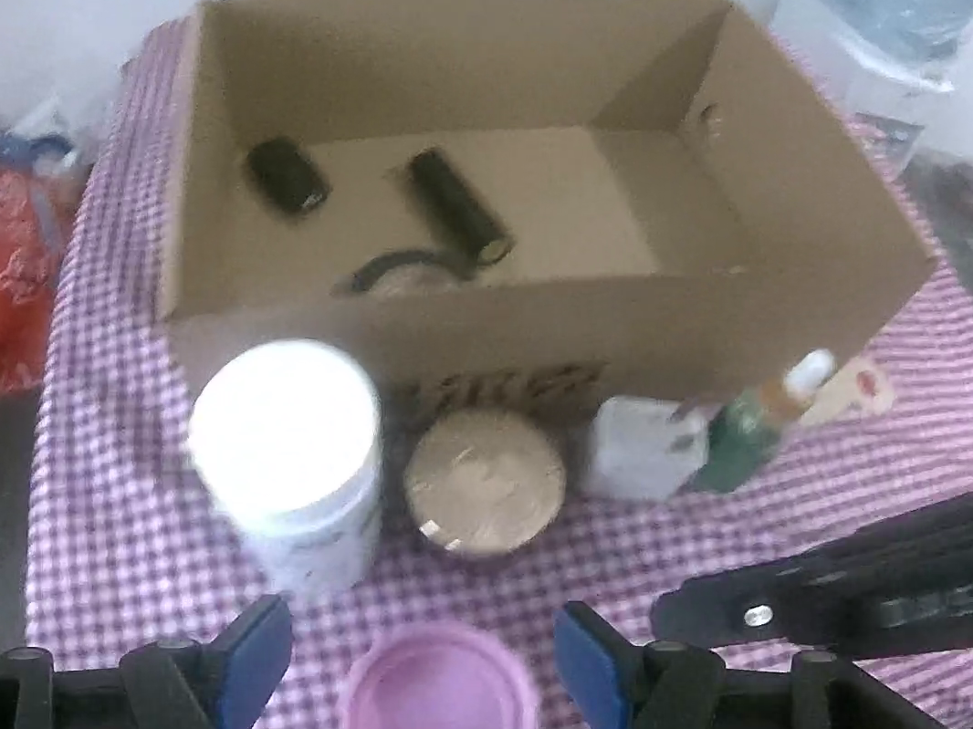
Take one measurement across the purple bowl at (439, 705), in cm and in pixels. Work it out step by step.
Physical size ≈ 7.1 cm
Edge pixels: (340, 711), (538, 711)
Size in pixels = 538 - 340 = 198 px
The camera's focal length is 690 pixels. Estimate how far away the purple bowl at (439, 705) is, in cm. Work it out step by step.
Depth = focal length * physical size / size in pixels = 690 * 7.1 / 198 = 24.7 cm
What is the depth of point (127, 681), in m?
0.09
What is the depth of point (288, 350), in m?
0.19
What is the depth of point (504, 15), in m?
0.31
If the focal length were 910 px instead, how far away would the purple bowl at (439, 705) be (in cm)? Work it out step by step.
Depth = focal length * physical size / size in pixels = 910 * 7.1 / 198 = 32.6 cm
